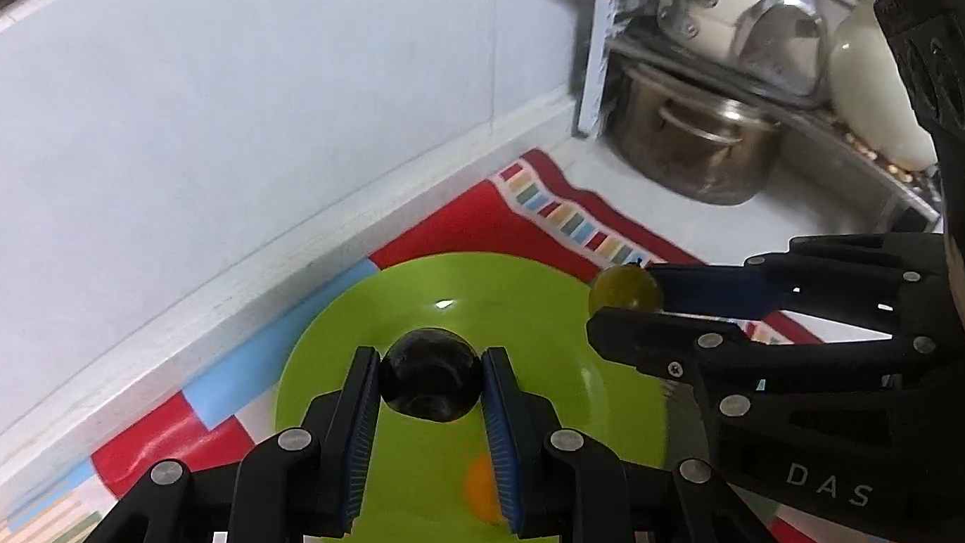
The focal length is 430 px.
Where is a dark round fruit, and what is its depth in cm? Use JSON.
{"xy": [428, 373], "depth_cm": 10.8}
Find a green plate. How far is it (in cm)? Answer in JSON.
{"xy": [417, 539], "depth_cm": 17.4}
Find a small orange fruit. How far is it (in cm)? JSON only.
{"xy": [479, 491], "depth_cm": 17.5}
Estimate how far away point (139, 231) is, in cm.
18.6
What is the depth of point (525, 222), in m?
0.341
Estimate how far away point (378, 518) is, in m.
0.182
